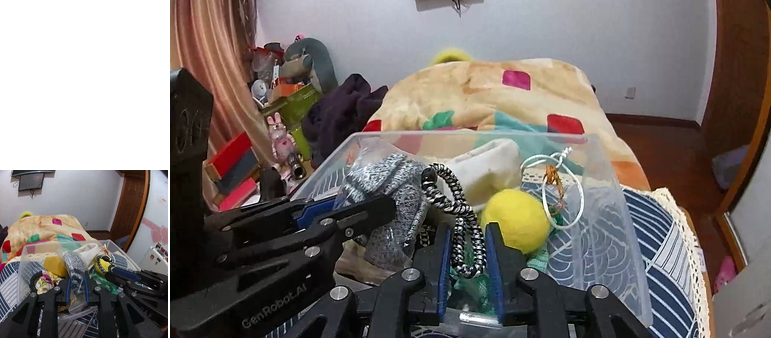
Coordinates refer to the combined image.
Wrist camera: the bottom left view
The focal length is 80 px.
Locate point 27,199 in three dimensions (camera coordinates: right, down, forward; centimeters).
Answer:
(-87.3, -87.9, 79.5)

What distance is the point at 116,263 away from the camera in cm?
23.5

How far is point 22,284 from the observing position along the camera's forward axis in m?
0.086

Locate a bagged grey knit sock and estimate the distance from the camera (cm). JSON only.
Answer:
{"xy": [74, 265], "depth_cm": 10.7}

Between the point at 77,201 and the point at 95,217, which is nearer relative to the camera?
the point at 77,201

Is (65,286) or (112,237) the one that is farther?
(112,237)

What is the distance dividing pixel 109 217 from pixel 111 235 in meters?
0.533

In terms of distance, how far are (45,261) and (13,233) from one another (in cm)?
49.7

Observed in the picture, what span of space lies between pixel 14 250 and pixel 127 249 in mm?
1506

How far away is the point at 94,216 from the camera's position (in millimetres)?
1747

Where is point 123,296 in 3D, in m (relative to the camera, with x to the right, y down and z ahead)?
(0.041, 0.042, 0.065)

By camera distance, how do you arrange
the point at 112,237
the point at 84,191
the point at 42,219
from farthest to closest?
the point at 112,237 → the point at 84,191 → the point at 42,219

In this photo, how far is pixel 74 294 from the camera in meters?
0.103

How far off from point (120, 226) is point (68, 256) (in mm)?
2155

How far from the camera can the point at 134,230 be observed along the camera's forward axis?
1.037 metres

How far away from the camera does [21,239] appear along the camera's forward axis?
1.280 feet

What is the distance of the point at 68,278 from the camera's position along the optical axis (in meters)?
0.096

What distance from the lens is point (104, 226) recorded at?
2.137 metres
